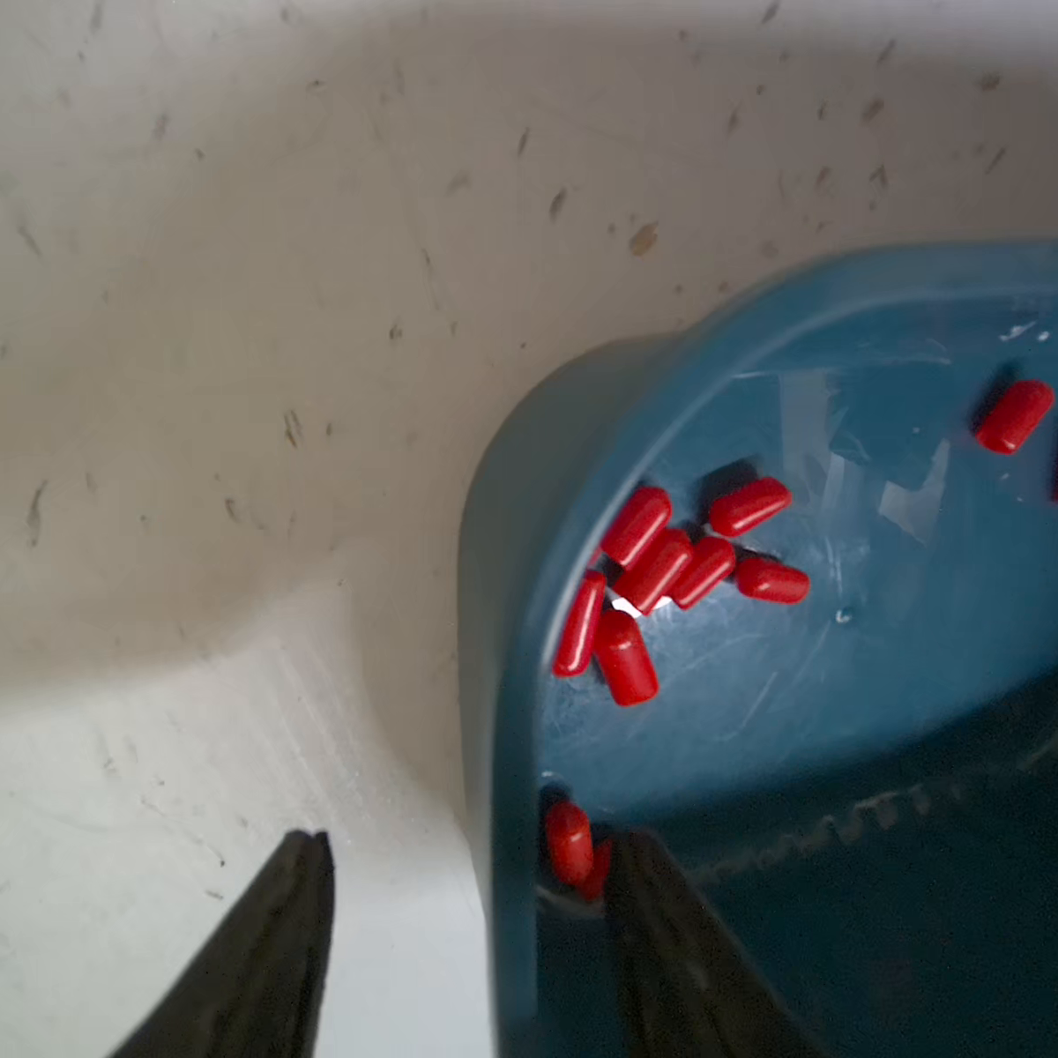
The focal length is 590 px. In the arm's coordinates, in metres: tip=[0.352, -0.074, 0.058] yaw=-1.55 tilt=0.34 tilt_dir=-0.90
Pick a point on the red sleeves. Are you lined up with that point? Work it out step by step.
Red sleeves: at (665, 569)
Spot straight below the gripper: (470, 860)
Gap right in the picture ≈ 0.056 m
Gap up in the picture ≈ 0.030 m
Picture right, in the arm's axes = (cos(yaw), sin(yaw)) = (cos(-1.55), sin(-1.55)) = (0.021, -1.000)
Picture up, in the arm's axes = (-sin(yaw), cos(yaw)) = (1.000, 0.021)
Move = gap right × picture right + gap up × picture up = 0.056 × (0.021, -1.000) + 0.030 × (1.000, 0.021) = (0.031, -0.055) m
New position = tip + move = (0.352, -0.074) + (0.031, -0.055) = (0.383, -0.129) m
Length of the move = √(0.031² + (-0.055)²) = 0.063 m
Lined up (within 0.02 m)? 0.063 ≥ 0.02, so no
